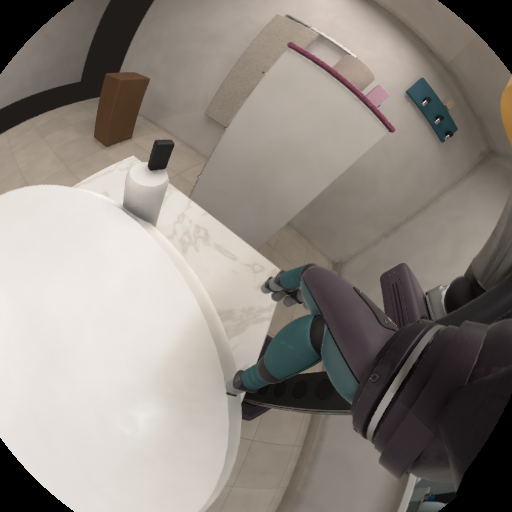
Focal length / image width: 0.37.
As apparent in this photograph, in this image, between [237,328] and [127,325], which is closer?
[127,325]

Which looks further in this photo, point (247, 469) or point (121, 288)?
point (247, 469)

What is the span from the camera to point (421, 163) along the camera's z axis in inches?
47.53

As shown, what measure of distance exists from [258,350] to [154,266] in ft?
0.967

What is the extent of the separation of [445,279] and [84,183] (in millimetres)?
2009

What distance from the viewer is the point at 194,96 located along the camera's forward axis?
4.892ft

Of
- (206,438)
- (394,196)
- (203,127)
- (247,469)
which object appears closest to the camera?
(206,438)

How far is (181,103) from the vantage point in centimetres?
157.1

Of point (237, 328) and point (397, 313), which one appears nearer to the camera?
point (397, 313)

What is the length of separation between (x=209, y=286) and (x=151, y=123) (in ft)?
8.598

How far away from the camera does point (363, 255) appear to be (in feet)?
6.709

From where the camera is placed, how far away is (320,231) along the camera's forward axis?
216.5 cm

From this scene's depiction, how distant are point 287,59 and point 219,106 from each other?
1420 millimetres

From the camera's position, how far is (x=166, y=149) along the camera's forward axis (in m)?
0.215

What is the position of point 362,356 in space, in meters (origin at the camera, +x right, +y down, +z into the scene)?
(0.042, 0.040, 0.059)

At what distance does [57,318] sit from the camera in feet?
0.367

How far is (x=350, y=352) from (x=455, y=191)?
93.47 inches

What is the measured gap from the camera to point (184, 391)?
6.28 inches

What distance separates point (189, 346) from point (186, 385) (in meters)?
0.047

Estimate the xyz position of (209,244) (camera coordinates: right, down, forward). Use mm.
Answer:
(-116, -29, 461)

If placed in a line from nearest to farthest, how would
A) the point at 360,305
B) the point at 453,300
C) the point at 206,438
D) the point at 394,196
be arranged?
the point at 360,305
the point at 206,438
the point at 453,300
the point at 394,196

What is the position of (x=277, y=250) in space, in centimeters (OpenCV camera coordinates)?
(21.4, -5.5, 187.6)

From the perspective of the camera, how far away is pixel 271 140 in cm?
61.7
